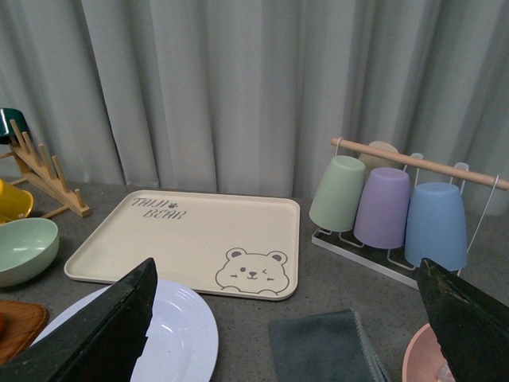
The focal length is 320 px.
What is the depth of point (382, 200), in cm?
45.3
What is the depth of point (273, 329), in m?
0.42
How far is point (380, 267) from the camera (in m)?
0.51
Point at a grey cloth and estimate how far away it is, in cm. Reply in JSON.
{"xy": [323, 347], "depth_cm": 38.9}
